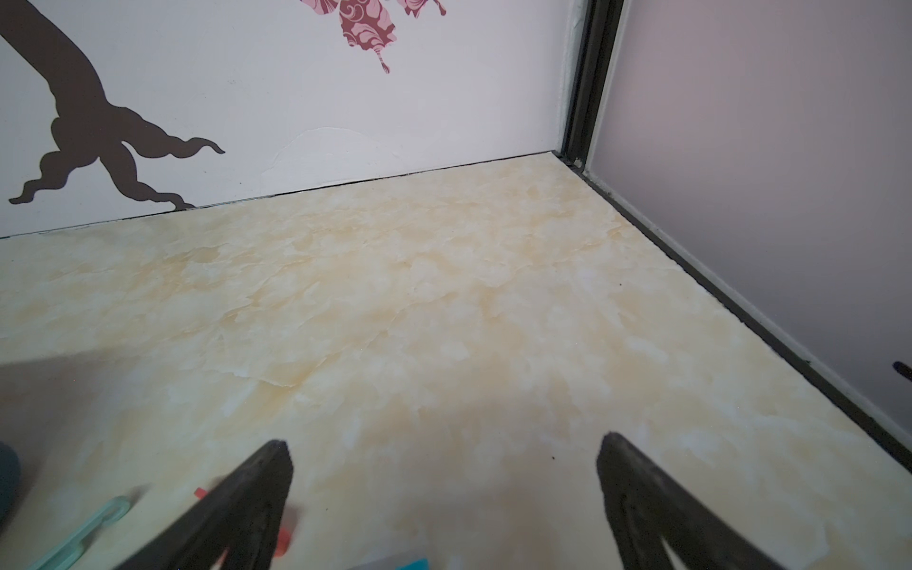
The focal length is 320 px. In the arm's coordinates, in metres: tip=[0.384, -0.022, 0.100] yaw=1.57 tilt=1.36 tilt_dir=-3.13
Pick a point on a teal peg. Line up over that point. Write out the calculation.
Teal peg: pixel (83, 536)
Where the gripper would land: (462, 553)
Gap right in the image ≈ -0.189 m
Gap up in the image ≈ 0.006 m
Image right, in the arm's axes = (cos(yaw), sin(yaw)) = (cos(1.57), sin(1.57)) = (0.001, 1.000)
Image up, in the arm's axes = (-sin(yaw), cos(yaw)) = (-1.000, 0.001)
Move = gap right × image right + gap up × image up = -0.189 × (0.001, 1.000) + 0.006 × (-1.000, 0.001) = (-0.006, -0.189) m
Target = tip + move = (0.384, -0.022) + (-0.006, -0.189) = (0.378, -0.211) m
Distance to move = √((-0.006)² + (-0.189)²) = 0.189 m
Lined up before the move (within 0.02 m)? 0.189 ≥ 0.02, so no
